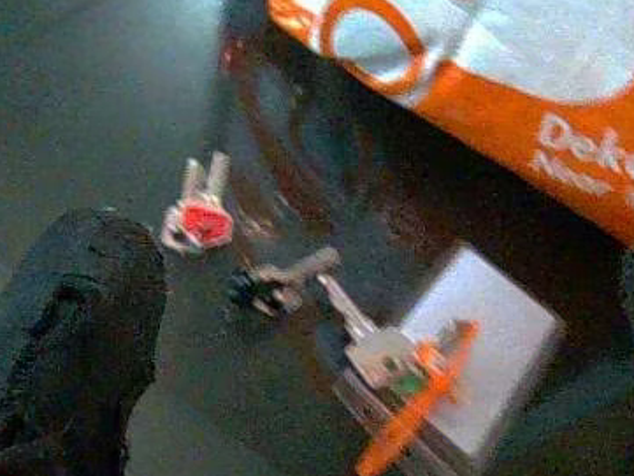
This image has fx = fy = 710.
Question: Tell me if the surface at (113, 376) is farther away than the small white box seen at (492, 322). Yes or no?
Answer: No

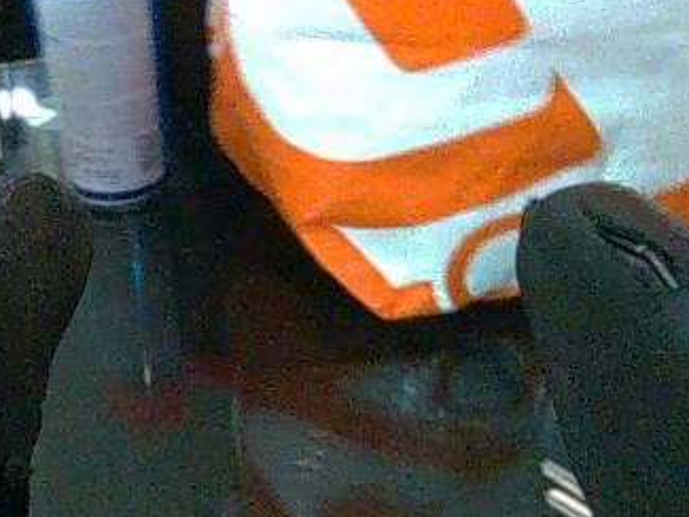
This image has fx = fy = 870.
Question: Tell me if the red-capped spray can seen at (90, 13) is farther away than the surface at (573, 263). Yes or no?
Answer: Yes

